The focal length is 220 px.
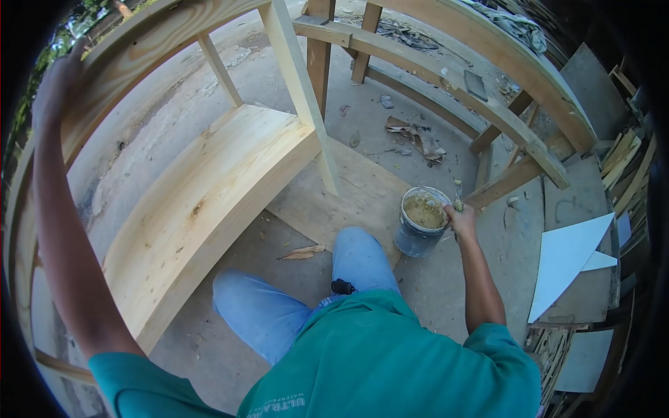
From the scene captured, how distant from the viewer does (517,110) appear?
0.66m

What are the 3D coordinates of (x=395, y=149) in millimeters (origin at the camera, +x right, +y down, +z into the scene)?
(301, -306, 1006)

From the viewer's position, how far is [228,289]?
19.59 inches

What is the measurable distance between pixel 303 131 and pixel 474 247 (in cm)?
46.6

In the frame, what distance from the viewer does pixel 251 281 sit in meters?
0.53

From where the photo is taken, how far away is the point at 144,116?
37.96 inches

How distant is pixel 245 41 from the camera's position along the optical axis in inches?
50.96

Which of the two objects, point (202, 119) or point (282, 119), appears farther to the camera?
point (202, 119)

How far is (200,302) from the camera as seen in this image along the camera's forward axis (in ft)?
2.30

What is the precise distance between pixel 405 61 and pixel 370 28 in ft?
2.02

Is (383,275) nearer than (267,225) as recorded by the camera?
Yes

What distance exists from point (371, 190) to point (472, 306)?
0.65 meters

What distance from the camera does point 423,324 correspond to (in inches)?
29.67

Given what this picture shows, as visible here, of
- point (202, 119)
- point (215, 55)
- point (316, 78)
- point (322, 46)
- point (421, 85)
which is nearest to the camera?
point (215, 55)

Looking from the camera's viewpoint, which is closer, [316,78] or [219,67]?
[219,67]

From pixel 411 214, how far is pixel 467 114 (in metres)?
1.09

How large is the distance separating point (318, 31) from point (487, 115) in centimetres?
49.6

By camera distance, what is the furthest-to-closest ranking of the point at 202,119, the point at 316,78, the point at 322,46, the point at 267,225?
the point at 202,119 > the point at 267,225 > the point at 316,78 > the point at 322,46

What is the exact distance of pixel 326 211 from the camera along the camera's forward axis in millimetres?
864

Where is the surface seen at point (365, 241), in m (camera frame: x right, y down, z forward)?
(0.098, 0.091, 0.672)

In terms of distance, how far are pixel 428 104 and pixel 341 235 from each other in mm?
1046

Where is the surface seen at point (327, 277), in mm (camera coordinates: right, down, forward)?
(-26, 247, 794)

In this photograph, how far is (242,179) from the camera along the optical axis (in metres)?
0.43
